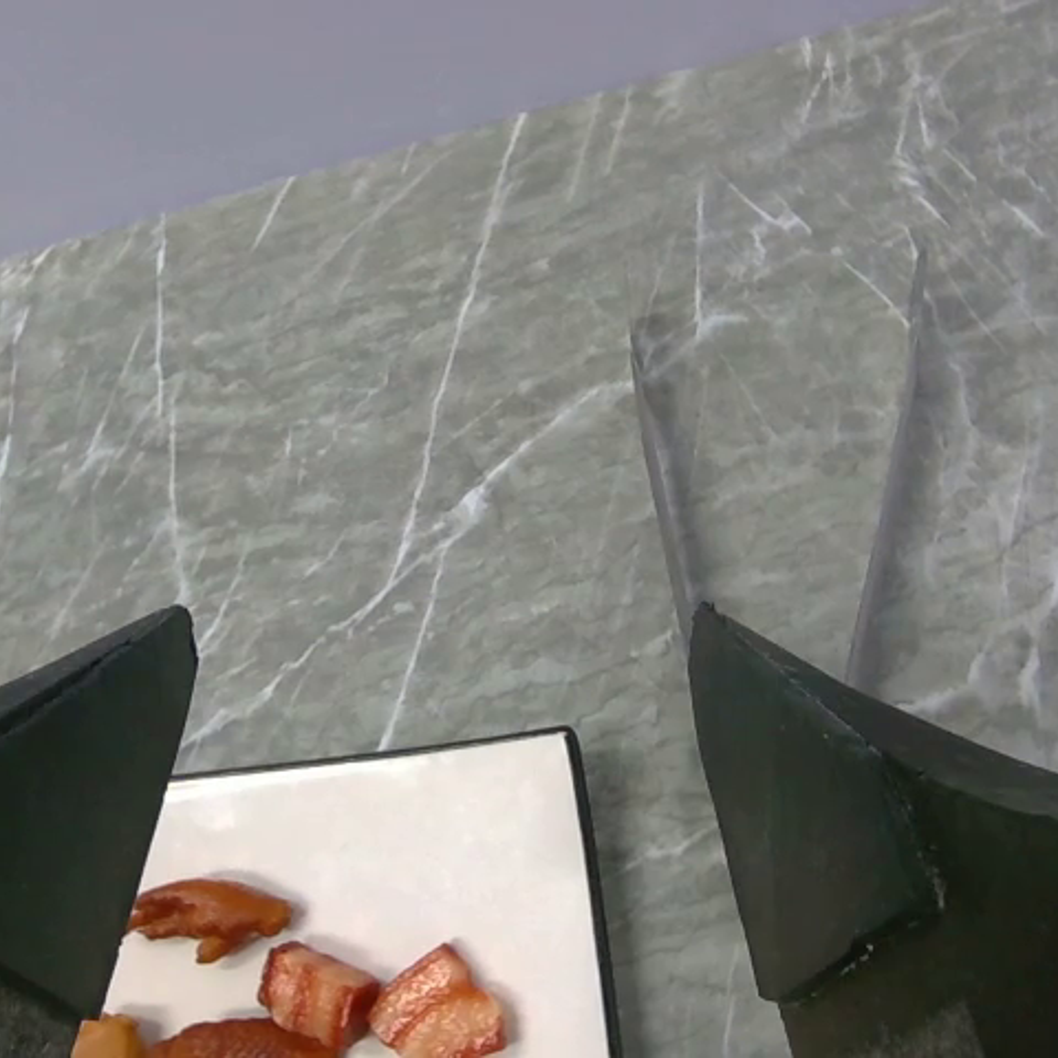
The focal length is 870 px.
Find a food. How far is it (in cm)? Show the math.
Location: (320, 997)
Edge pixels: (263, 971), (365, 1018)
Size in the image = √((365 - 263)² + (1018 - 971)²) = 112 px
Physical size ≈ 3.6 cm
Depth = focal length · physical size / size in the image = 870 · 3.6 / 112 = 28.0 cm
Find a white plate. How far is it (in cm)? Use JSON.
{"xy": [402, 854], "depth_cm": 29.8}
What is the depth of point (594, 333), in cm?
41.0
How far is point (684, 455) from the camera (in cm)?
36.4
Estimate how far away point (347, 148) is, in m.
0.532
